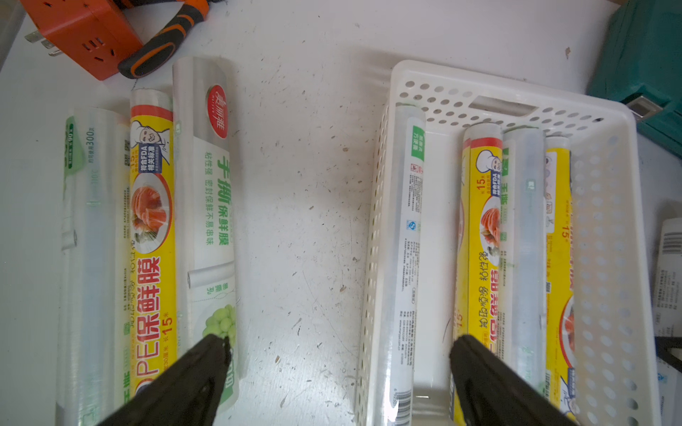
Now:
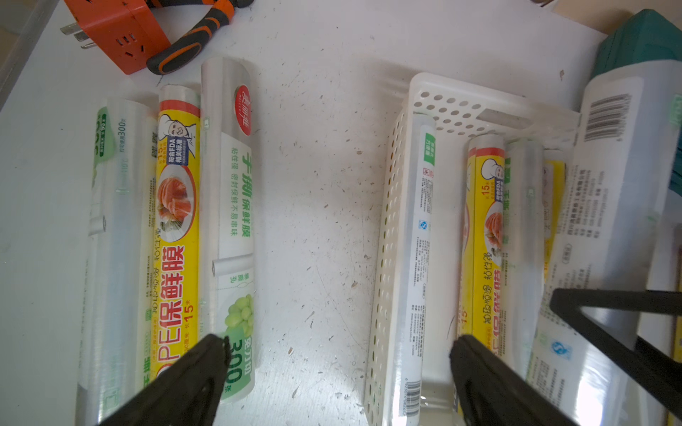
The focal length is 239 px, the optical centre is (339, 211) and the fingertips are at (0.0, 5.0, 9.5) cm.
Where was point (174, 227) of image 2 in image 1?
[148, 238]
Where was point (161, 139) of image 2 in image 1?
[132, 147]
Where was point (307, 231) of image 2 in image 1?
[292, 234]
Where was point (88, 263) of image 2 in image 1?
[62, 279]
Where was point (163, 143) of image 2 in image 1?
[135, 151]
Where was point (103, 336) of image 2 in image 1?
[78, 354]
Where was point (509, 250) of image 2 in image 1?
[508, 248]
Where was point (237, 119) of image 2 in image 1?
[211, 121]
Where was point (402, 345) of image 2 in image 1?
[390, 354]
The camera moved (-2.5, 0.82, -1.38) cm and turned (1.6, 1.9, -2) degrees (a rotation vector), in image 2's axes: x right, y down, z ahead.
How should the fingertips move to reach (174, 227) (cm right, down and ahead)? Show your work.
Same point in image 1: (148, 238)
Lens distortion: small
Without the rotation = (148, 238) rotated by (-1.6, -1.9, 2) degrees = (133, 239)
Shift in x = 133 − 174 = -41 px
Pixels from centre = 133 − 339 = -206 px
Depth = (focal length × move right − pixels from centre × move ahead) ÷ shift = (239 × (-2.5) − (-206) × (-1.38)) ÷ (-41) = (-597.5 − 284.28) ÷ (-41) = -881.78 ÷ (-41) = 21.5 cm
Right of the camera ≈ -15.0 cm
Down from the camera ≈ 1.4 cm
From the fingertips = (right, down, depth) − fingertips = (-15.0, 1.4, 21.5) − (0.0, 5.0, 9.5) = (-15.0, -3.6, 12.0) cm
Is that point where the fingertips would close? no
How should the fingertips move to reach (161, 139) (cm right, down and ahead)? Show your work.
Same point in image 1: (132, 147)
Lens distortion: small
Without the rotation = (132, 147) rotated by (-1.6, -1.9, 2) degrees = (122, 145)
Shift in x = 122 − 161 = -39 px
Pixels from centre = 122 − 339 = -217 px
Depth = (focal length × move right − pixels from centre × move ahead) ÷ shift = (239 × (-2.5) − (-217) × (-1.38)) ÷ (-39) = (-597.5 − 299.46) ÷ (-39) = -896.96 ÷ (-39) = 23.0 cm
Right of the camera ≈ -17.3 cm
Down from the camera ≈ -6.5 cm
From the fingertips = (right, down, depth) − fingertips = (-17.3, -6.5, 23.0) − (0.0, 5.0, 9.5) = (-17.3, -11.5, 13.5) cm
Is that point where the fingertips would close? no
